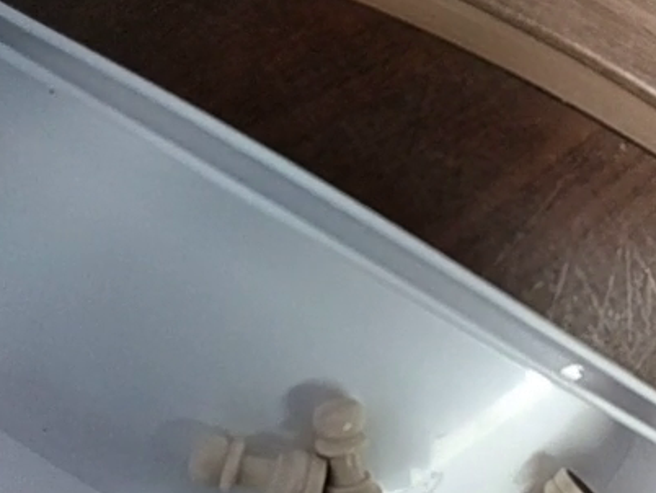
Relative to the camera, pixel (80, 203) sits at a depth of 11 centimeters.
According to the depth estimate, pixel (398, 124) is 11 centimeters from the camera.
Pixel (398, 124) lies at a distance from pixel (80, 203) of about 7 centimeters.
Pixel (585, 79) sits 10 centimeters from the camera.
